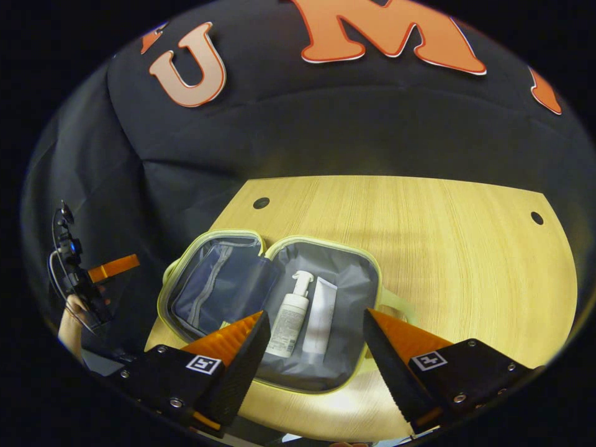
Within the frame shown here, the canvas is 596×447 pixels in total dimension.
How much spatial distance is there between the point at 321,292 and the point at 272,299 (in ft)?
0.294

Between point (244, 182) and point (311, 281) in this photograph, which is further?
point (244, 182)

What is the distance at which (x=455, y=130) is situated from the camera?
29.4cm

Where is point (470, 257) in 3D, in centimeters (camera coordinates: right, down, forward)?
(35.4, 7.6, 29.1)

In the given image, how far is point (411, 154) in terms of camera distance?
16.14 inches

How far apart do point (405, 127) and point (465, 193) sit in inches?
10.83

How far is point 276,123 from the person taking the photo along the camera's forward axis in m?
0.437

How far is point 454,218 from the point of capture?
1.198 ft

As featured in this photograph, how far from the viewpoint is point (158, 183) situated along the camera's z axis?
608mm

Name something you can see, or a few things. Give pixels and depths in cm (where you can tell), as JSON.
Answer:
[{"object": "small suitcase", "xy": [349, 264], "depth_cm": 33.2}, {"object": "white tube", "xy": [321, 317]}, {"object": "wooden table", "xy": [446, 248], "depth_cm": 32.8}, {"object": "white pump bottle", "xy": [290, 317], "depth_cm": 27.3}]

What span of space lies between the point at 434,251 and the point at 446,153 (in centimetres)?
27.9

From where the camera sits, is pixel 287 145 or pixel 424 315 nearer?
pixel 424 315

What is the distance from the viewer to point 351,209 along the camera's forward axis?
1.593 ft

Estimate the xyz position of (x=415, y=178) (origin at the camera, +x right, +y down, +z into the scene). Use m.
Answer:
(0.338, -0.152, 0.491)

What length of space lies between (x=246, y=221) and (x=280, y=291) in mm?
301

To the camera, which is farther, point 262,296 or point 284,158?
point 284,158

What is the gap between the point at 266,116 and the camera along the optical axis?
0.419 metres

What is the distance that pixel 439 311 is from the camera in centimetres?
24.8
